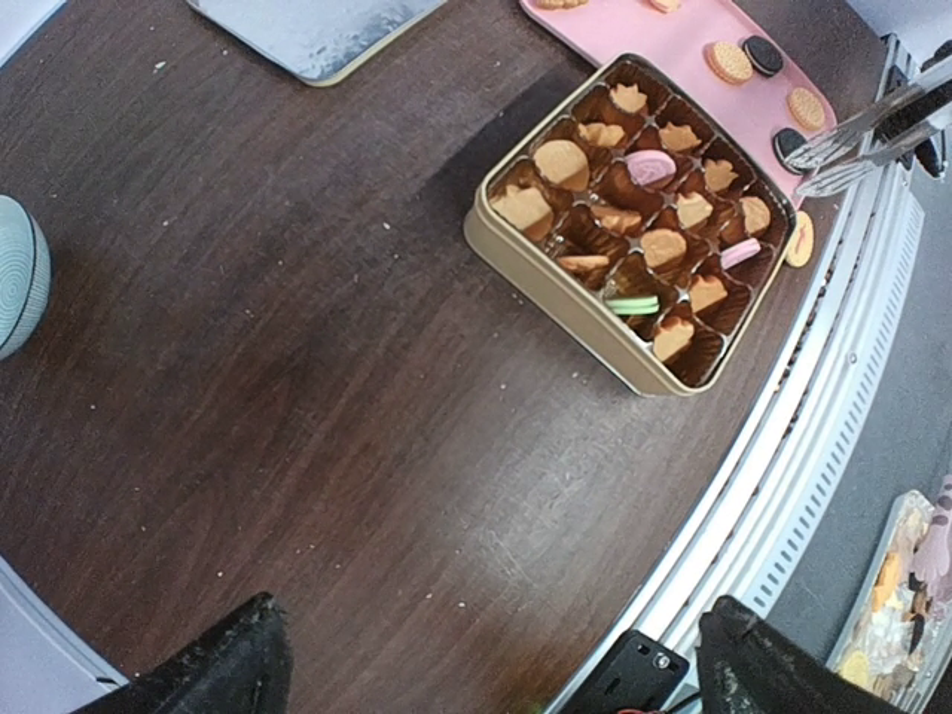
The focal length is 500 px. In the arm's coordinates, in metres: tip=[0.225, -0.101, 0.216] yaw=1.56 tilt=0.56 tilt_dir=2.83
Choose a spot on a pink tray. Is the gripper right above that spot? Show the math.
Pink tray: pixel (603, 29)
Going straight down, the gripper lands at: (431, 493)
Offset right in the image ~ 0.131 m
Offset up in the image ~ 0.371 m
Image right, in the arm's axes = (cos(yaw), sin(yaw)) = (cos(1.56), sin(1.56)) = (0.011, 1.000)
Image up, in the arm's axes = (-sin(yaw), cos(yaw)) = (-1.000, 0.011)
Move = offset right * image right + offset up * image up = 0.131 * (0.011, 1.000) + 0.371 * (-1.000, 0.011) = (-0.370, 0.135) m
Target = tip + move = (0.225, -0.101) + (-0.370, 0.135) = (-0.145, 0.034) m
Length of the move = sqrt((-0.370)**2 + 0.135**2) = 0.394 m
Lined up (within 0.02 m)? 0.394 >= 0.02, so no
